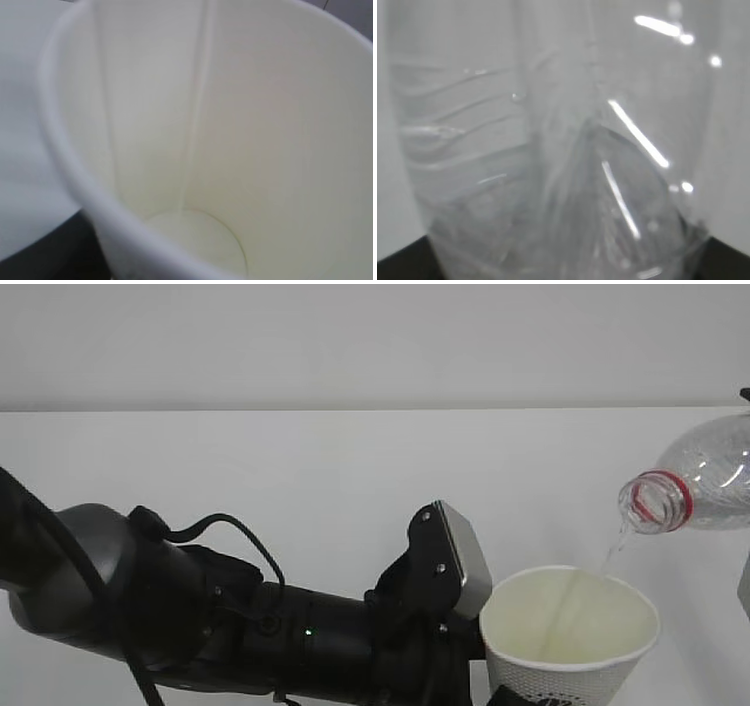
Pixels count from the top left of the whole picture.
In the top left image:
How far off is pixel <15, 226> from whoever took this picture? A rough figure will do. Tell me briefly.
Answer:
Around 20 centimeters.
Give me the range from the camera to pixel <30, 141>. A rough figure will do. Tell me briefly.
Answer:
25 centimeters or so.
Which has the lower depth value, pixel <22, 156> or pixel <6, 210>? Tell me briefly.
Answer:
Pretty sure it's pixel <6, 210>.
How far from the camera would you say pixel <43, 200> is? A rough figure will do. Tell me briefly.
Answer:
Its depth is about 21 centimeters.
For this image, determine the depth of pixel <51, 189>. A rough figure will do. Tell me briefly.
Answer:
Pixel <51, 189> sits about 22 centimeters away.
Estimate the distance between the camera and pixel <12, 226>. A rough figure will do. Tell me briefly.
Answer:
19 centimeters from the camera.
